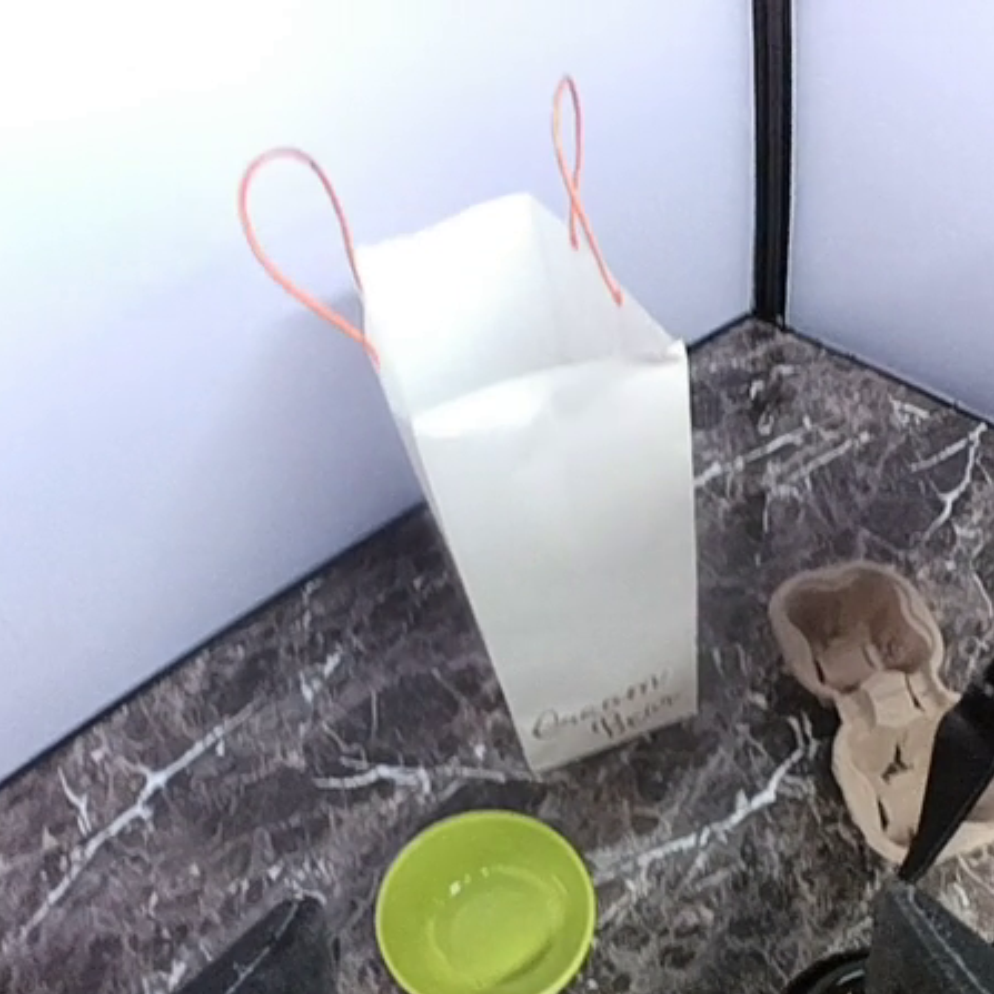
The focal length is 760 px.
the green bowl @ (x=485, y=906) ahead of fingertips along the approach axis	8.2 inches.
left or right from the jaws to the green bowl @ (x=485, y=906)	Left.
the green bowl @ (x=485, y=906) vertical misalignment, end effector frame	Down: 10.1 inches.
